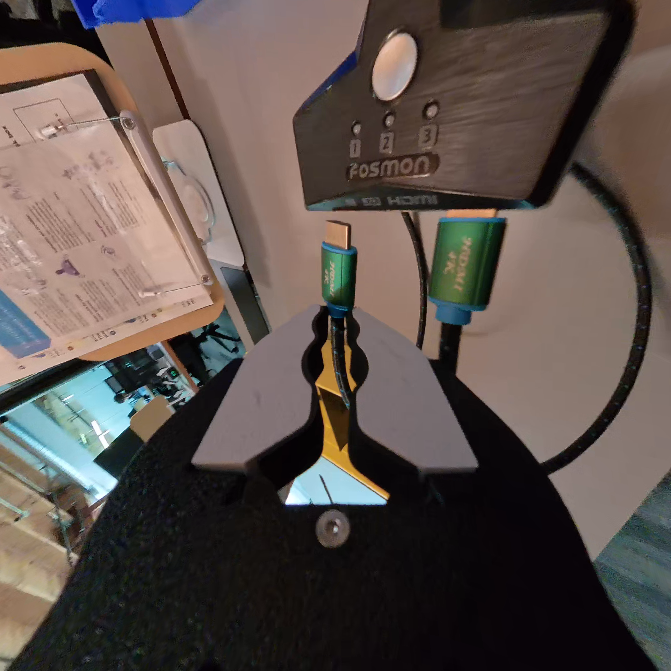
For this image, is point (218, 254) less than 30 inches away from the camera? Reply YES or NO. YES
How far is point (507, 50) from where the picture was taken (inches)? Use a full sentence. From the viewpoint of this photo, point (507, 50) is 2.5 inches away.
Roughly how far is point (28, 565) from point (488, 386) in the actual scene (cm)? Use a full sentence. The distance of point (28, 565) from point (488, 386) is about 722.3 centimetres.
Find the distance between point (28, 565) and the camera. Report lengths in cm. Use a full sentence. The distance between the lens and point (28, 565) is 433.2 centimetres.
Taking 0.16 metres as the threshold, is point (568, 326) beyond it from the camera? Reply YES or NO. YES
